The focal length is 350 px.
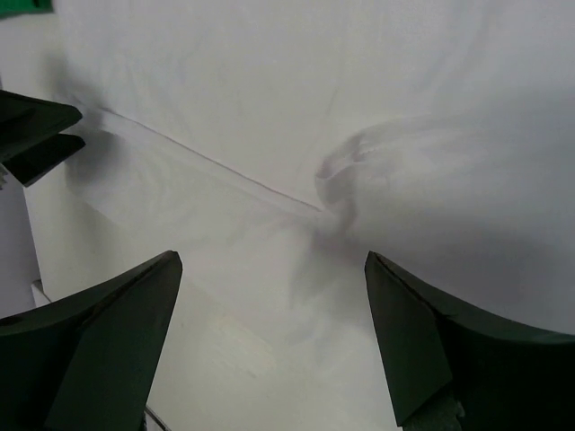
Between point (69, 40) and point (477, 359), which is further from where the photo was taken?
point (69, 40)

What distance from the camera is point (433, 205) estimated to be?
0.18 m

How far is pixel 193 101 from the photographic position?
27.9 cm

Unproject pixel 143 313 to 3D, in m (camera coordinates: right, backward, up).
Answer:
(-0.046, -0.111, -0.029)

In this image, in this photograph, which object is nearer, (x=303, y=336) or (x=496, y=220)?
(x=496, y=220)

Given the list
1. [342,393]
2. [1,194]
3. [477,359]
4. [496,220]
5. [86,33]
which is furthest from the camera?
[1,194]

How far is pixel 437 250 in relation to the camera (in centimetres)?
19.0

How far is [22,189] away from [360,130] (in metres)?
0.70

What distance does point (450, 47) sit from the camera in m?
0.16

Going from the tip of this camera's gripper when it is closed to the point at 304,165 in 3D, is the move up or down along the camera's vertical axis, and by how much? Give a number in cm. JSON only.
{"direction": "up", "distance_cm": 5.3}

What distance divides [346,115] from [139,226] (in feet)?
0.91

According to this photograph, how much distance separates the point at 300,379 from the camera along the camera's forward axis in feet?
0.94

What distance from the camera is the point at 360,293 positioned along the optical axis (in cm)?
22.7

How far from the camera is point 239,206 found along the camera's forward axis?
0.28 metres

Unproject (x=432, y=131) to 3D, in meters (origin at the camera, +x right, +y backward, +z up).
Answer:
(0.073, -0.176, 0.045)

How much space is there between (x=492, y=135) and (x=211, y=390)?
0.36m

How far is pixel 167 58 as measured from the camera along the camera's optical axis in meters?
0.29

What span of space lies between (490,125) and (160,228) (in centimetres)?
30.4

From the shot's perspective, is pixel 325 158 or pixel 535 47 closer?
pixel 535 47

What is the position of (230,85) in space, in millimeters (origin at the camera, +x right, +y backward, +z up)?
(-41, -251, 97)

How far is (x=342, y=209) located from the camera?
0.722 ft

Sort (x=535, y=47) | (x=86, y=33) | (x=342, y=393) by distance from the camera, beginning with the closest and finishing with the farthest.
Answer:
(x=535, y=47), (x=342, y=393), (x=86, y=33)

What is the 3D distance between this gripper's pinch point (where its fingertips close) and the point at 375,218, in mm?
84

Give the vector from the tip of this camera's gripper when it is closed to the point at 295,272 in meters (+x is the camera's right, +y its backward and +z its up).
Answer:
(0.012, -0.109, -0.021)

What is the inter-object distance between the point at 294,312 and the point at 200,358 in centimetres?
16.6

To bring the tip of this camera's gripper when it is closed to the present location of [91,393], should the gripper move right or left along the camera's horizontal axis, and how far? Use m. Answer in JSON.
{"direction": "left", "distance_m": 0.040}
